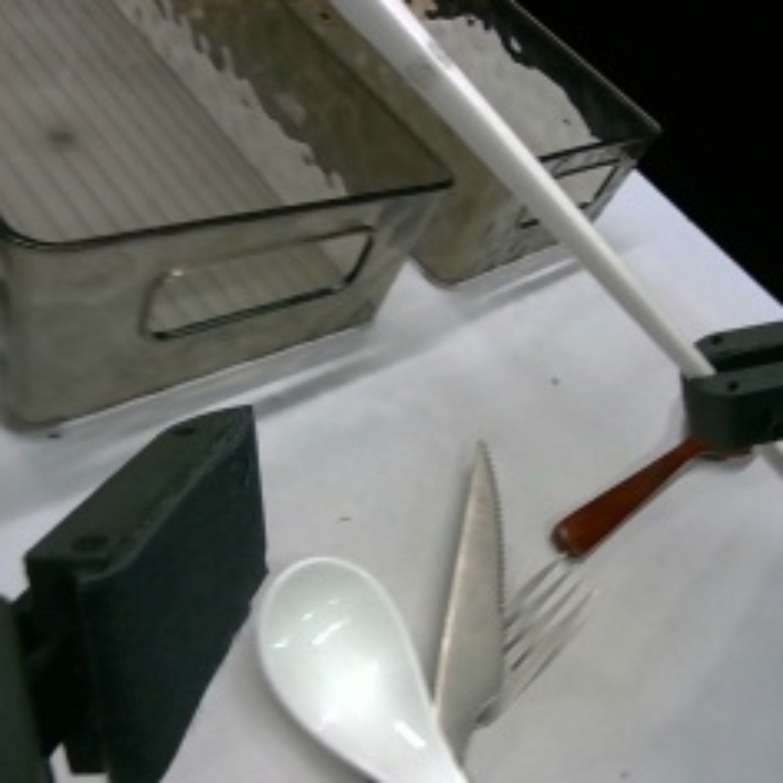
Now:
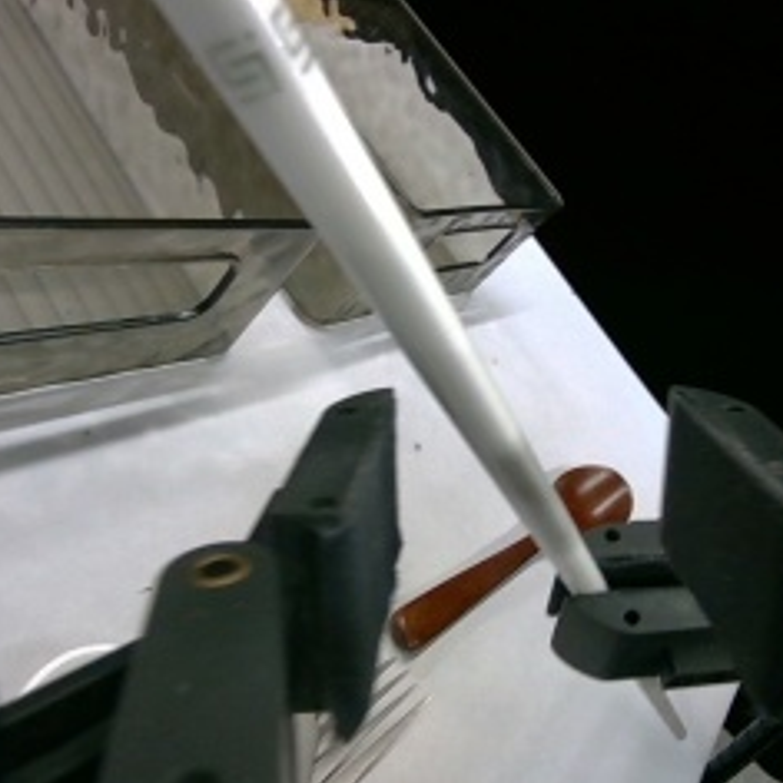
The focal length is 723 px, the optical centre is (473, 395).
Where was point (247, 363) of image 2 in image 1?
[392, 326]
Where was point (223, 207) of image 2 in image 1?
[350, 192]
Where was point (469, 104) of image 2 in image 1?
[556, 54]
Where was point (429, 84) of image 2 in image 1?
[514, 45]
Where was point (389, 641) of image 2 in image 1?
[552, 549]
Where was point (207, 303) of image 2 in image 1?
[353, 275]
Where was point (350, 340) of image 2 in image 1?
[478, 294]
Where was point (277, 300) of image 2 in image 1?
[408, 266]
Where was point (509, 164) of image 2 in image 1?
[602, 104]
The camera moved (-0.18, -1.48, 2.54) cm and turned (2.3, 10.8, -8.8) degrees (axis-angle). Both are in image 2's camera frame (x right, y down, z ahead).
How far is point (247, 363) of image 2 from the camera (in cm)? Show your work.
In image 1: (392, 326)
Lens distortion: small
With the camera's turn undone = (392, 326) rotated by (-2.3, -10.8, 8.8) degrees = (260, 330)
Disparity in y = 330 - 363 = -33 px
Pixels from centre = 330 - 395 = -65 px
Depth = (focal length * move down - pixels from centre * move ahead) / disparity = (723 * (-1.48) - (-65) * 2.54) / (-33) = (-1070.04 - (-165.1)) / (-33) = -904.94 / (-33) = 27.4 cm
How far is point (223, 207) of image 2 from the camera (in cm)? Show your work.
In image 1: (350, 192)
Lens distortion: small
With the camera's turn undone = (350, 192) rotated by (-2.3, -10.8, 8.8) degrees = (239, 187)
Disparity in y = 187 - 207 = -20 px
Pixels from centre = 187 - 395 = -208 px
Depth = (focal length * move down - pixels from centre * move ahead) / disparity = (723 * (-1.48) - (-208) * 2.54) / (-20) = (-1070.04 - (-528.32)) / (-20) = -541.72 / (-20) = 27.1 cm
